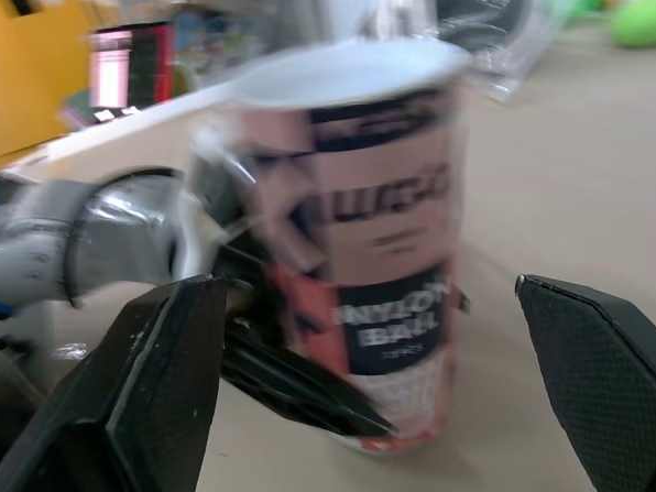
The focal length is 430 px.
Estimate the extra distance from the camera to point <59, 195> compared with point <629, 313>. Reply in plain English. Point <59, 195> is 15.3 cm farther back.
What's the depth of point <574, 403> in this frame? Reply in plain English. Its depth is about 7.9 cm.
Is point <596, 292> nearer the camera than point <359, 262> is? (yes/no) yes
I'm wondering how far point <94, 354> is from point <574, 403>. Reply in plain English. Straight line: 8.4 cm.
Along the viewing direction, how far away is point <561, 348>? Reply in plain English. Looks like 8.4 cm.
What depth does the camera see point <94, 354> at? Reply in plain English. Maybe 6.4 cm.
Estimate the true distance between point <629, 313> and point <596, 292>. Reply in plain English. Roughly 0.8 cm in a straight line.
